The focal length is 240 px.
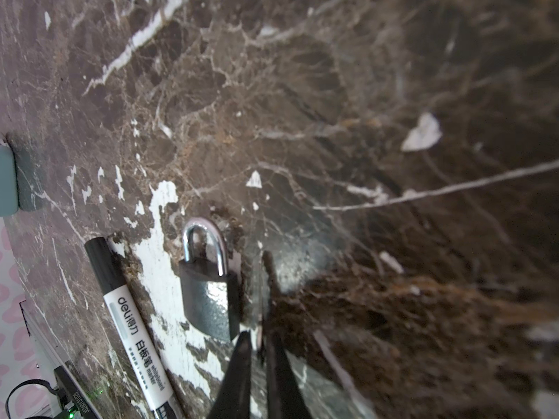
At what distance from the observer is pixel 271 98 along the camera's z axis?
0.257 feet

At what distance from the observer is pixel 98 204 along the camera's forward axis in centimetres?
16.2

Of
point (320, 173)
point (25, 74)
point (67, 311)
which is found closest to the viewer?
point (320, 173)

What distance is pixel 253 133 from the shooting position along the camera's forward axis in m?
0.09

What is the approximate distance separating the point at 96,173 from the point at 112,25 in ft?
0.29

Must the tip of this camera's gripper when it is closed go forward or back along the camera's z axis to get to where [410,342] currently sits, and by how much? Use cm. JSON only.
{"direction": "back", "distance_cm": 2.0}

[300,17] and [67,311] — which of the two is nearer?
[300,17]

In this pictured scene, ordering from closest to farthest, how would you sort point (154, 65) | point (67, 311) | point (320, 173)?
point (320, 173)
point (154, 65)
point (67, 311)

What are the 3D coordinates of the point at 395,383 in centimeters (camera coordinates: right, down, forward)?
(3.6, 5.2, 7.9)

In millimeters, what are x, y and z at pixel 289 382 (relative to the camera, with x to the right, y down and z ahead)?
(3, 46, 67)

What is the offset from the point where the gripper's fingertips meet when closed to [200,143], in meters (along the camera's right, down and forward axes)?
(-0.024, -0.077, 0.005)

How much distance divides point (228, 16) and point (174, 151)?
56 mm

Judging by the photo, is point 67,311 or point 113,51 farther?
point 67,311

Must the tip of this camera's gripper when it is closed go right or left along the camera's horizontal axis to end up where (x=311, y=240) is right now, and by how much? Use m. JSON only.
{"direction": "right", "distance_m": 0.021}

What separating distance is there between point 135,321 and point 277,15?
7.22 inches

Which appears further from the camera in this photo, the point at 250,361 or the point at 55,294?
the point at 55,294

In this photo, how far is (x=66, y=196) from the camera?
7.55 inches

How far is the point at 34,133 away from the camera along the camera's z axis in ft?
0.66

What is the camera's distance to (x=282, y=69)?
0.07m

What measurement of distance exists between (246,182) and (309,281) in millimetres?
42

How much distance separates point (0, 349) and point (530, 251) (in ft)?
2.64

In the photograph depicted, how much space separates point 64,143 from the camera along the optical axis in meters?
0.17

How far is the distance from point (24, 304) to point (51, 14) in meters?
0.59

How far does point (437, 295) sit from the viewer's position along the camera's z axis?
67 millimetres

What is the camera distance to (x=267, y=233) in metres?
0.09

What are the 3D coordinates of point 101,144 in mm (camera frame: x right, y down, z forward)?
(-116, -39, 141)

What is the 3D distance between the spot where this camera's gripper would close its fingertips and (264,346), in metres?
0.01
